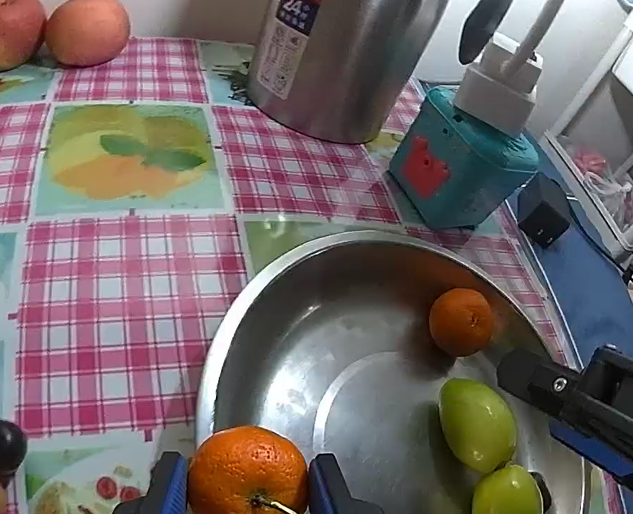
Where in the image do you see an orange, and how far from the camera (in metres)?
[248,482], 0.101 metres

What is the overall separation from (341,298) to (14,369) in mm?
174

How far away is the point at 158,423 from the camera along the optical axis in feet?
0.565

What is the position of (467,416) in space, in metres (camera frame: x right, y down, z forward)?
(0.079, 0.076, 0.202)

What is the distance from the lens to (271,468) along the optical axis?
105 mm

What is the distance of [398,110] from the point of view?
433 millimetres

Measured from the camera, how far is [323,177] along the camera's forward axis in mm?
314

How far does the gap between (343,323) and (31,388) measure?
16.5 centimetres

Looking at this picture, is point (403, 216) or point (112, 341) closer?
point (112, 341)

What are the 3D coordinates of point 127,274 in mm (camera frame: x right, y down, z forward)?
(-97, 7, 212)

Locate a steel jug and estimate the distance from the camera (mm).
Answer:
[370,3], 265 mm

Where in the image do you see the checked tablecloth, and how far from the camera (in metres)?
(121, 303), 0.201 metres

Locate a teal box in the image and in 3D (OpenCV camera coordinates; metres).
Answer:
[460, 167], at (0.098, -0.063, 0.284)

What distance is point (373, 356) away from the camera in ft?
0.777

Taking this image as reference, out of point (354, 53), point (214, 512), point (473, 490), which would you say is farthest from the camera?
point (354, 53)

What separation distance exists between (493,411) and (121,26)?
38.5cm

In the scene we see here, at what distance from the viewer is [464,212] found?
312mm

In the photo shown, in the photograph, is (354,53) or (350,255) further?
(354,53)

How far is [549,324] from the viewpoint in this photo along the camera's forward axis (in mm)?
320

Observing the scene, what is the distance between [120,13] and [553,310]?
17.18 inches

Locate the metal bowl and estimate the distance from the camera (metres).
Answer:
(235, 346), 0.178 metres

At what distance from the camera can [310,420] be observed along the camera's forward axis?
0.654 feet
